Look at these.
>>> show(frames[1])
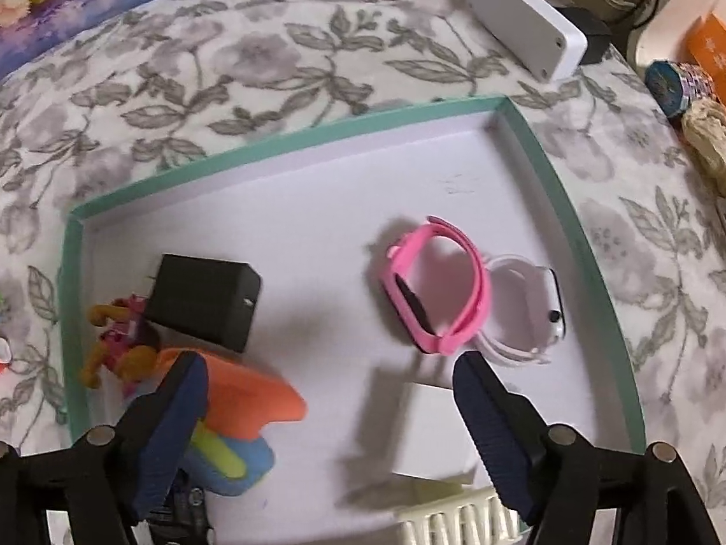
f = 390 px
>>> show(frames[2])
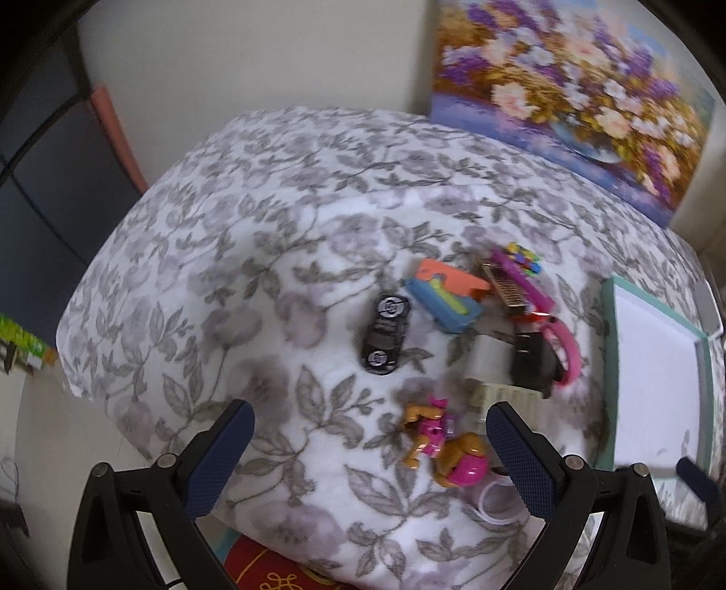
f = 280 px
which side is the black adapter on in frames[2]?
right

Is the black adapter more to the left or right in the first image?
left

